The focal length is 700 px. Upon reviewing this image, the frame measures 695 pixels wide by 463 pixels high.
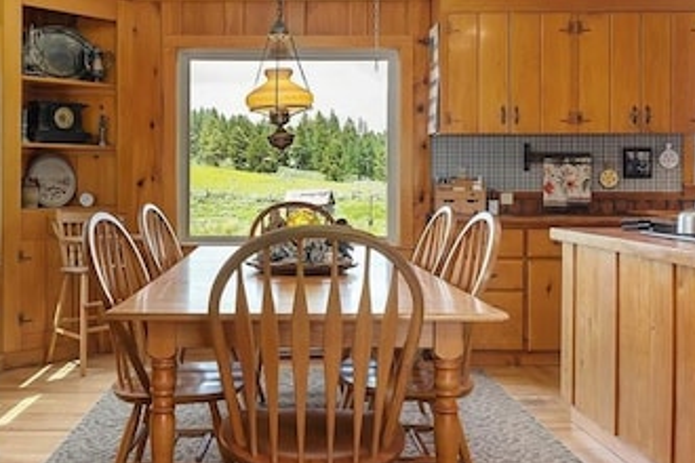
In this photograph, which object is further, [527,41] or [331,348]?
[527,41]

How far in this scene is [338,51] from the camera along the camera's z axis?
15.6ft

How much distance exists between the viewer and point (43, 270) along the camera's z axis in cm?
429

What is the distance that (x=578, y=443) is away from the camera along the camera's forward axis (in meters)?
3.17

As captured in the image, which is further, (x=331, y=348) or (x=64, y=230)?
(x=64, y=230)

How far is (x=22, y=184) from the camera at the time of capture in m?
4.25

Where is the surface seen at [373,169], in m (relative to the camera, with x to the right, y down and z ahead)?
(0.18, -0.45, 4.98)

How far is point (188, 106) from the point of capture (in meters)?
4.78

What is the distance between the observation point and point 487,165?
4912 millimetres

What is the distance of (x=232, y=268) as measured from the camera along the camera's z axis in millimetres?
1641

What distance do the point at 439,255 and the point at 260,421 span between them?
1309 mm

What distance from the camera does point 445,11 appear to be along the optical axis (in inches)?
177

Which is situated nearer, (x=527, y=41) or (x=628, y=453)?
(x=628, y=453)

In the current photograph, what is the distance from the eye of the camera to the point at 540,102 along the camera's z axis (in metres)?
4.60

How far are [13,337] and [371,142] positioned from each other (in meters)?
2.68

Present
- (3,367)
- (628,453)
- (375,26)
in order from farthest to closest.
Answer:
(375,26), (3,367), (628,453)

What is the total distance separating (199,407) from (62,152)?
2133 millimetres

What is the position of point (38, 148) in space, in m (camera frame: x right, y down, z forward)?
(-1.99, -0.54, 4.29)

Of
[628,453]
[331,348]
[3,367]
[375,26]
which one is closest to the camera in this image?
[331,348]

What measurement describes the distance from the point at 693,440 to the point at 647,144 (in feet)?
9.91

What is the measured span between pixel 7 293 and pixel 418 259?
2.52 metres

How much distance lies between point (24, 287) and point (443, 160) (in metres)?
2.88

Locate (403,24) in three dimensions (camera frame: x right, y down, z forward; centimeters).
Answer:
(38, -145, 480)
